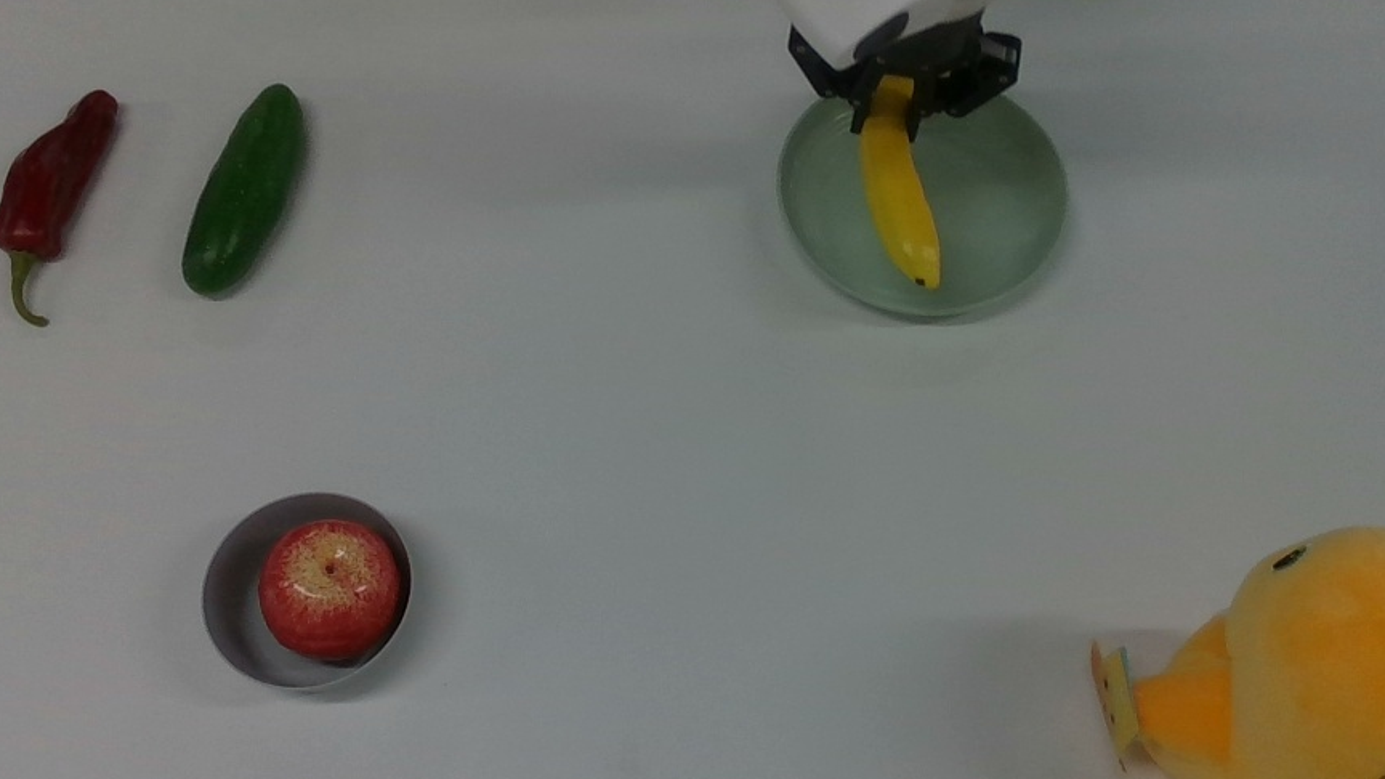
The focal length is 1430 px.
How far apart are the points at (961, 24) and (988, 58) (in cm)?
7.4
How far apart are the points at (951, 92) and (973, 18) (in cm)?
11.0
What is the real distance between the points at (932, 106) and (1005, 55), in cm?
6.0
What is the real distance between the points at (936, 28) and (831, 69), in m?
0.13
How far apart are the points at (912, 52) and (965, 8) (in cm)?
5.1
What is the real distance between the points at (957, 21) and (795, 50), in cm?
11.6
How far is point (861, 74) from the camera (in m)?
0.84
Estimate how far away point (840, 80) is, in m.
0.87
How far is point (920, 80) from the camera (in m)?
0.84
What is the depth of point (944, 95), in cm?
87.2
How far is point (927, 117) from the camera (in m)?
0.89
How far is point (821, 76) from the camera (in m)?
0.86
